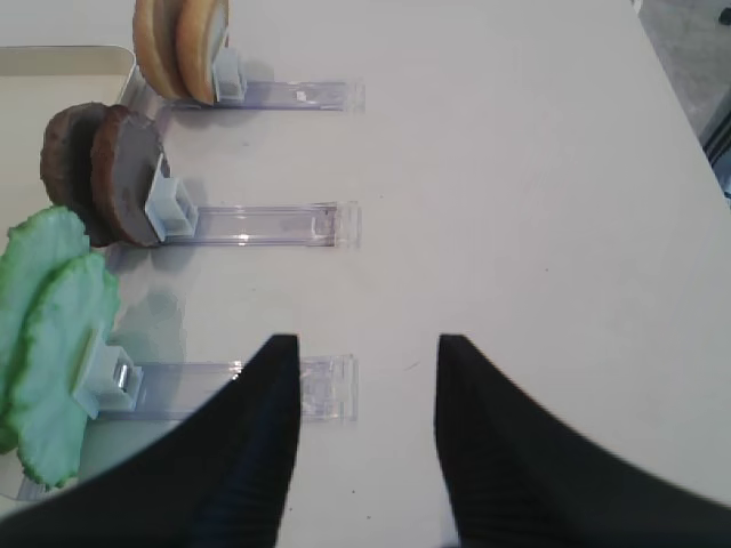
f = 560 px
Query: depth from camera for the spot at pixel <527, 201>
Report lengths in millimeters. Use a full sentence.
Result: The spot at pixel <527, 201> is at a depth of 381 mm.
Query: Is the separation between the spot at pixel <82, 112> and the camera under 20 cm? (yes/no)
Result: no
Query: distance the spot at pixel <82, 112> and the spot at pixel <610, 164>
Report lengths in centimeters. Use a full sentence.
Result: In the real scene, the spot at pixel <82, 112> and the spot at pixel <610, 164> are separated by 34.1 cm, point to point.
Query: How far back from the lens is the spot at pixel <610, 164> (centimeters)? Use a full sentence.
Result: The distance between the lens and the spot at pixel <610, 164> is 40.5 cm.
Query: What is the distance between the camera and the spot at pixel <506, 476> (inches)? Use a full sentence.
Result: The spot at pixel <506, 476> appears at a camera distance of 2.9 in.
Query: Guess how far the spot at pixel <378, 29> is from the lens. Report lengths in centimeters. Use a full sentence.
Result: From the viewpoint of this photo, the spot at pixel <378, 29> is 48.9 cm away.
